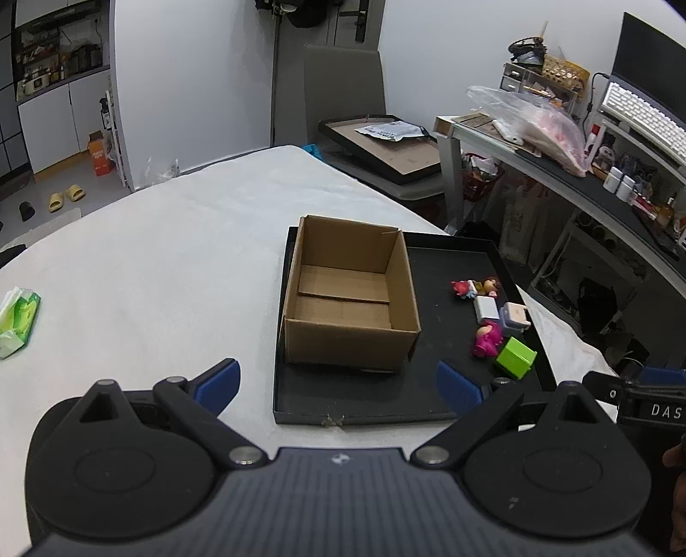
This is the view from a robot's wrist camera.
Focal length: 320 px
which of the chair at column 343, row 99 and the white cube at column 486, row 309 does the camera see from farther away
The chair.
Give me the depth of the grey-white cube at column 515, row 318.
Roughly 44.5 centimetres.
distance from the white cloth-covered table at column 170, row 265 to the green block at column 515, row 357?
Roughly 57.3 centimetres.
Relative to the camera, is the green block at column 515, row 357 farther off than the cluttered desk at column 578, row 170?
Nope.
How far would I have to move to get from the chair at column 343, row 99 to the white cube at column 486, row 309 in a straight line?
Roughly 89.5 centimetres.
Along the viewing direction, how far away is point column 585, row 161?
Roughly 53.0 centimetres.
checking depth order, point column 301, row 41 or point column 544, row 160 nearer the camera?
Point column 544, row 160.
